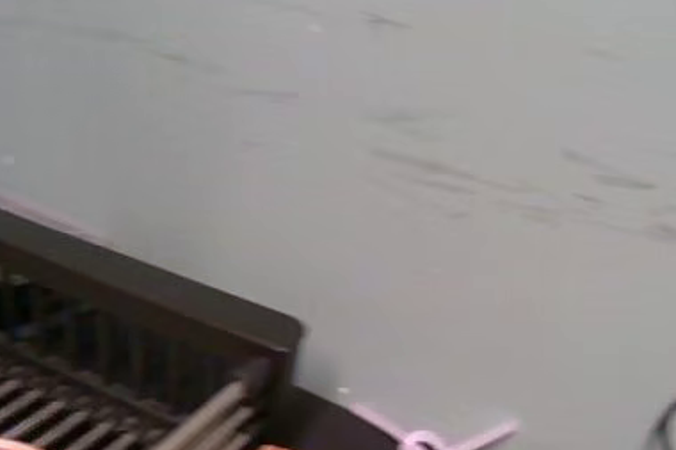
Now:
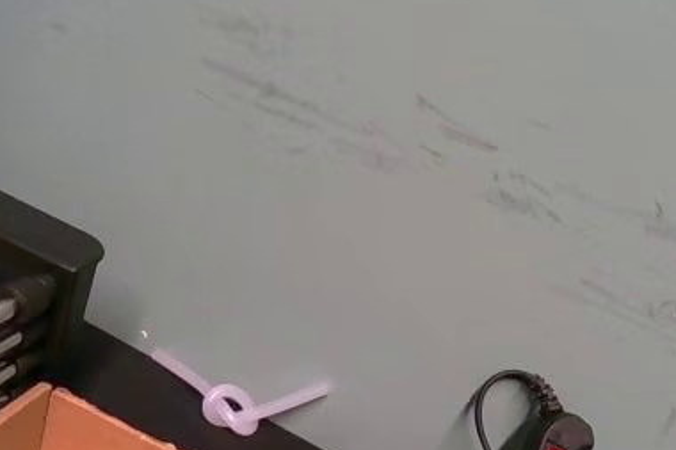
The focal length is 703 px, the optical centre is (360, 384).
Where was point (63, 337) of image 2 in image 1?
[277, 402]
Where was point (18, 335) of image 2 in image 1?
[246, 409]
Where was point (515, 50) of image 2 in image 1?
[657, 93]
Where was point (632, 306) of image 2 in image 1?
out of view
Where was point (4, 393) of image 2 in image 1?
out of view
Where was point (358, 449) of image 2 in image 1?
out of view
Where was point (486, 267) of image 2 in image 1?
[655, 298]
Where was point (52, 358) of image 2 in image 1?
[271, 422]
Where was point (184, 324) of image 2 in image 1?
[377, 379]
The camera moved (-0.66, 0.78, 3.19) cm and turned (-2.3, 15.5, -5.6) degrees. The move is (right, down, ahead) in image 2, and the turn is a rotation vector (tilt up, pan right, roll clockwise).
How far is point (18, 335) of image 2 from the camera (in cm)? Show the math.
Match in image 1: (246, 409)
Lens distortion: small
Without the rotation = (246, 409) rotated by (2.3, -15.5, 5.6) degrees = (36, 359)
Disparity in y = 359 - 335 = 24 px
Pixels from centre = 359 - 384 = -25 px
Depth = (focal length * move down - pixels from centre * move ahead) / disparity = (703 * 0.78 - (-25) * 3.19) / 24 = (548.34 - (-79.75)) / 24 = 628.09 / 24 = 26.2 cm
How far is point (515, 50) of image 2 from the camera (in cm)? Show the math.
Match in image 1: (657, 93)
Lens distortion: small
Without the rotation = (657, 93) rotated by (2.3, -15.5, 5.6) degrees = (480, 103)
Disparity in y = 103 - 50 = 53 px
Pixels from centre = 103 - 384 = -281 px
Depth = (focal length * move down - pixels from centre * move ahead) / disparity = (703 * 0.78 - (-281) * 3.19) / 53 = (548.34 - (-896.39)) / 53 = 1444.73 / 53 = 27.3 cm
